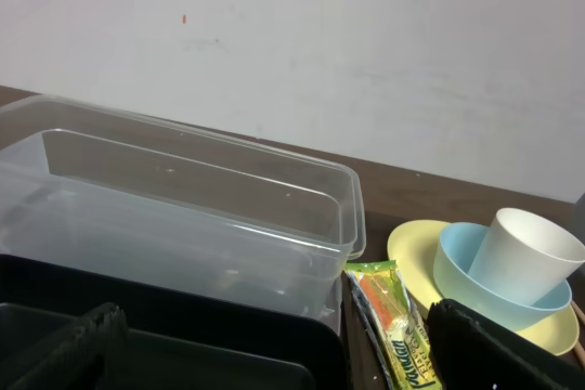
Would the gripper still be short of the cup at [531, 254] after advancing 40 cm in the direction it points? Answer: no
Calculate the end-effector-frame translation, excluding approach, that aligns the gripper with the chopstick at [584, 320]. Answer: 31.3 cm to the right, then 19.6 cm down
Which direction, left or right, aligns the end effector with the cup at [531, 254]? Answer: right
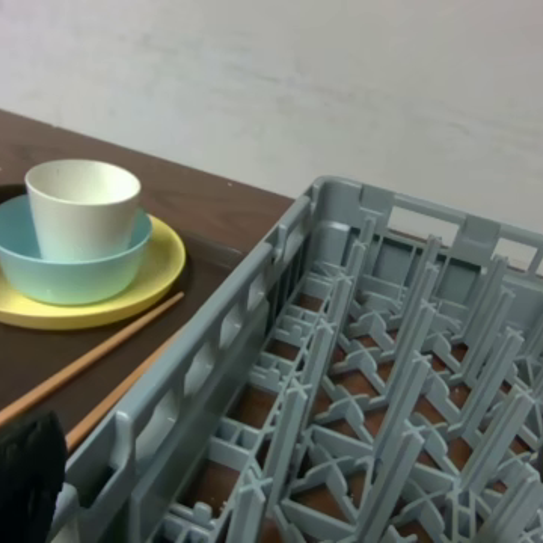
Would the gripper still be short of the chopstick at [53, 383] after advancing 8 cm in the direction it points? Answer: yes
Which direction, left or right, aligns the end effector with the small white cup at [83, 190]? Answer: left
